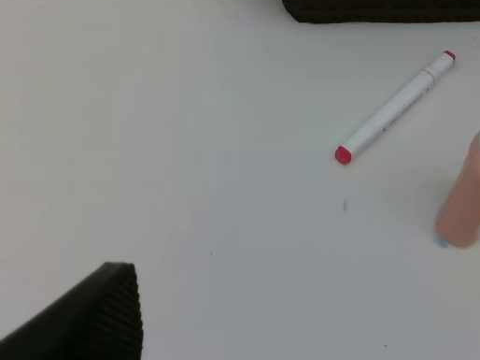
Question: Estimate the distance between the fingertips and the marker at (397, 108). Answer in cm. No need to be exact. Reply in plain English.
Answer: Distance from the fingertips to the marker at (397, 108): 35 centimetres.

